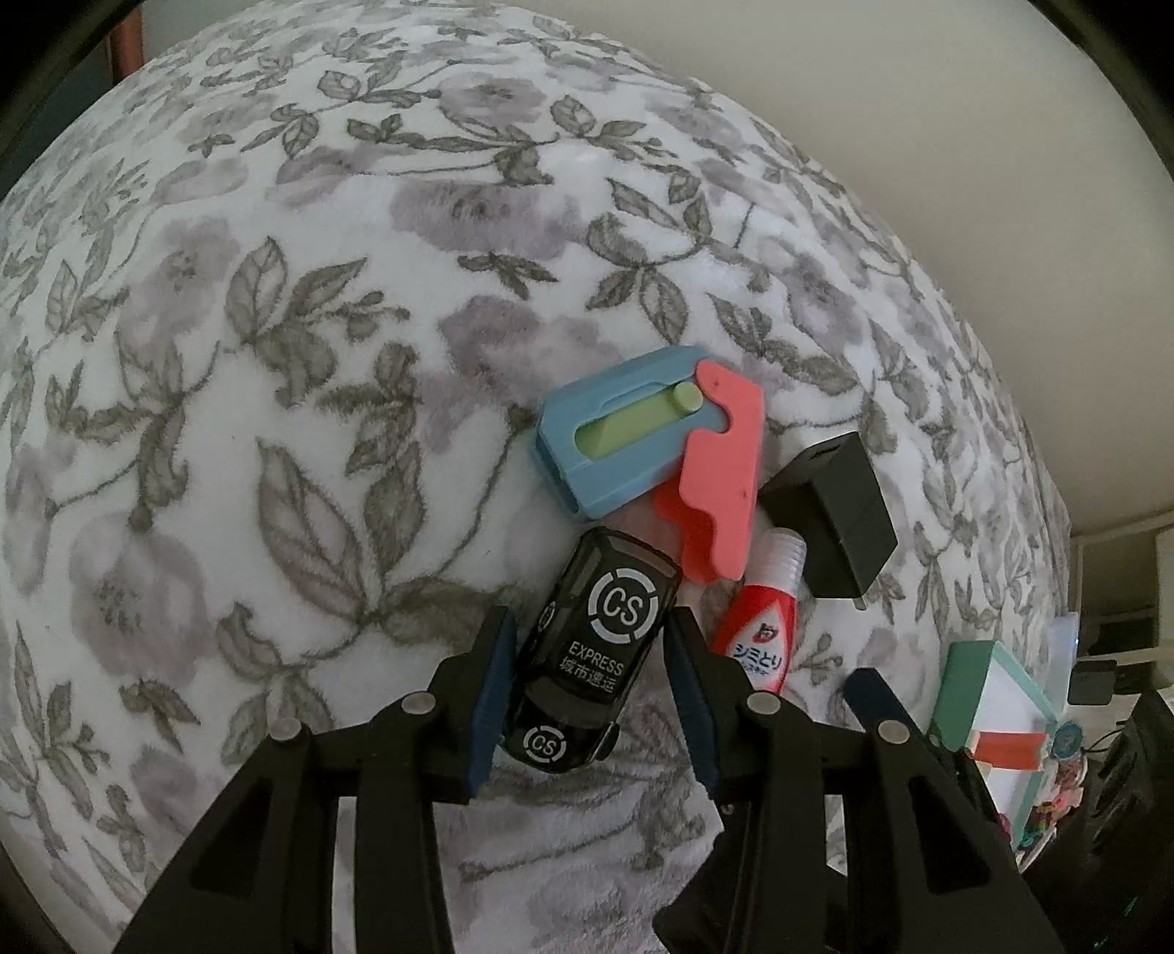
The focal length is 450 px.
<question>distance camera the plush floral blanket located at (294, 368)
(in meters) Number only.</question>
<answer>0.114</answer>
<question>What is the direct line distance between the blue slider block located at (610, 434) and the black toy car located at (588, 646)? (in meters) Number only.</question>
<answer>0.058</answer>
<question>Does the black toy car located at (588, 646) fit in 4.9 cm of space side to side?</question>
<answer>Yes.</answer>
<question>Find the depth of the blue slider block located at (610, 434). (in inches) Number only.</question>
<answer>4.9</answer>
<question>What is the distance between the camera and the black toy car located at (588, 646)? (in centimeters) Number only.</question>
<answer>10.9</answer>
